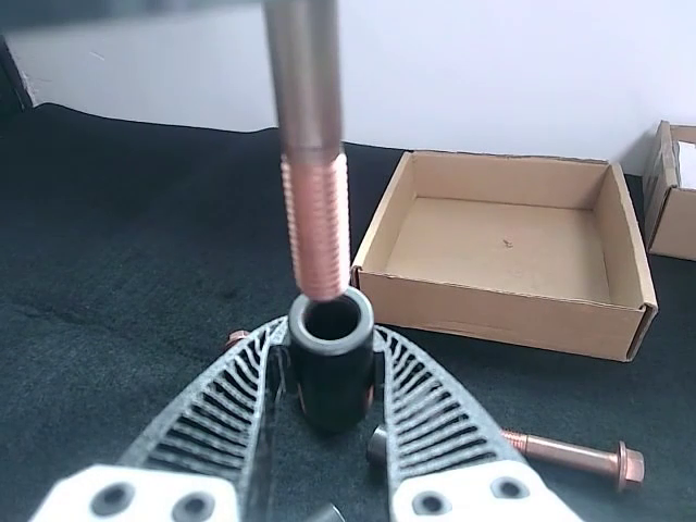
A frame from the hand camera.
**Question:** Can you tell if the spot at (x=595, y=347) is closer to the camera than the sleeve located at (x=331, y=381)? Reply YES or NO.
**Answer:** NO

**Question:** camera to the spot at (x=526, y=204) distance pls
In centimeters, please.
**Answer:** The spot at (x=526, y=204) sits about 38.7 centimeters away.

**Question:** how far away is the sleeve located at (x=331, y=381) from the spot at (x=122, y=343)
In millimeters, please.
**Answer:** Best guess: 234 millimeters.

